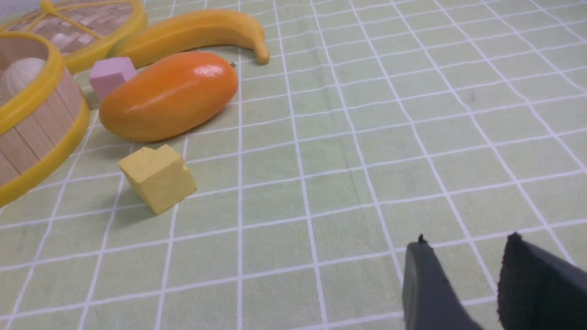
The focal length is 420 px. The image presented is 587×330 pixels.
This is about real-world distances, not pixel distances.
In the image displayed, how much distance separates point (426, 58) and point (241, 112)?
18.8 centimetres

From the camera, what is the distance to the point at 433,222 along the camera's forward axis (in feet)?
0.883

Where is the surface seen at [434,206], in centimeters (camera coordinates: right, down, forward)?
(8.8, 2.3, 27.8)

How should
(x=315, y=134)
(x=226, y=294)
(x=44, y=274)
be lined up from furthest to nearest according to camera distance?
(x=315, y=134)
(x=44, y=274)
(x=226, y=294)

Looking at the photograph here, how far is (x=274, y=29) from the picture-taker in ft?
1.644

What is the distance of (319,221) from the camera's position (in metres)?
0.282

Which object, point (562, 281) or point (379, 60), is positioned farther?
point (379, 60)

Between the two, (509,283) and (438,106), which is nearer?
(509,283)

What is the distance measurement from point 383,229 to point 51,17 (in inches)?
20.28

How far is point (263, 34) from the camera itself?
18.37 inches

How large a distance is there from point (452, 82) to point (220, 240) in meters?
0.247

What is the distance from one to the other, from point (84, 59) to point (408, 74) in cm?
36.8

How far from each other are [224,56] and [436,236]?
1.057 ft

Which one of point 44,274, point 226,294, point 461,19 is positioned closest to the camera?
point 226,294

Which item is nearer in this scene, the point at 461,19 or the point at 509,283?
the point at 509,283

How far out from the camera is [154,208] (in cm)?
30.2

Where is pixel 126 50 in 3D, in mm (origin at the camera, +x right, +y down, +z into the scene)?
(-194, -135, 462)

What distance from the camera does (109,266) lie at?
279 mm

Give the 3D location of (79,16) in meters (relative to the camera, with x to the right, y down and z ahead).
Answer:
(-0.286, -0.200, 0.536)

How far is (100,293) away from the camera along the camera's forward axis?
0.871 feet

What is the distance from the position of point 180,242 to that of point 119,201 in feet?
0.241

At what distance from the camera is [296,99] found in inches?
15.35

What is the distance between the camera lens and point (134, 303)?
257 mm
